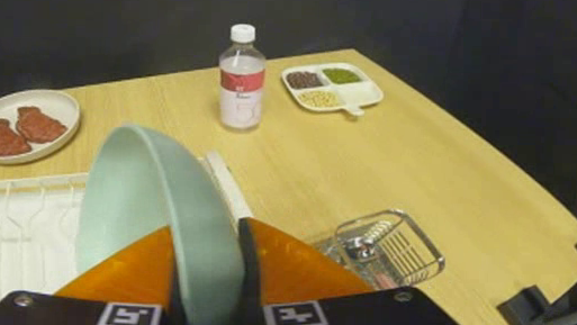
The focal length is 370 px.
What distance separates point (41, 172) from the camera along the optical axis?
41.6 centimetres

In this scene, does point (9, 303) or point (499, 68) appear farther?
point (499, 68)

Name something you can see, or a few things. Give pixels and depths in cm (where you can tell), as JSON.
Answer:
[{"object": "pale green plate", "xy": [149, 200]}, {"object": "wooden table", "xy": [463, 183], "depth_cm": 48.7}, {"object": "divided snack tray", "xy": [331, 87], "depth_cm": 62.9}, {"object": "small wire basket", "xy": [390, 245]}, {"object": "water bottle", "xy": [242, 79]}]

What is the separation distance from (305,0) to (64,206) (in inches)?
25.75

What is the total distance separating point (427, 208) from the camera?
1.474 feet

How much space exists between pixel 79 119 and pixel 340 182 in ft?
1.272

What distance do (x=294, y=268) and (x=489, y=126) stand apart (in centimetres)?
105.9

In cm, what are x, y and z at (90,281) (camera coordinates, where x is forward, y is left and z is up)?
(9.0, 5.3, -4.2)

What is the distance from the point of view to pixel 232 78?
1.540 feet

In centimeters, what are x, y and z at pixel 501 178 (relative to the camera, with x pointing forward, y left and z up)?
(49.7, -32.7, -4.4)

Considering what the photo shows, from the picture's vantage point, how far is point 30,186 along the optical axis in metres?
0.369

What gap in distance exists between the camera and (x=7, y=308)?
0.205 feet

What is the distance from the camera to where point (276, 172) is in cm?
48.2

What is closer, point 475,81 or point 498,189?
point 498,189

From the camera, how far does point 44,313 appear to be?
66mm

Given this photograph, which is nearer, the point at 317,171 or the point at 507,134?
the point at 317,171

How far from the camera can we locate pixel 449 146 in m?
0.549

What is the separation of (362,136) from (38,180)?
1.481ft
